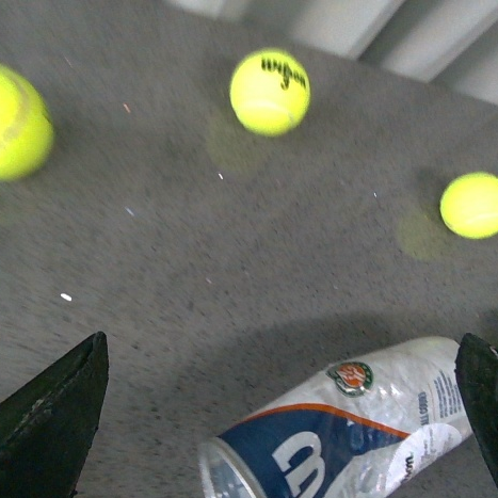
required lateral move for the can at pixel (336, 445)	Right
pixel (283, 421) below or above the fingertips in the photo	Below
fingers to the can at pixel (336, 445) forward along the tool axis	0.073 m
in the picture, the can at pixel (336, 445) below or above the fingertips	Below
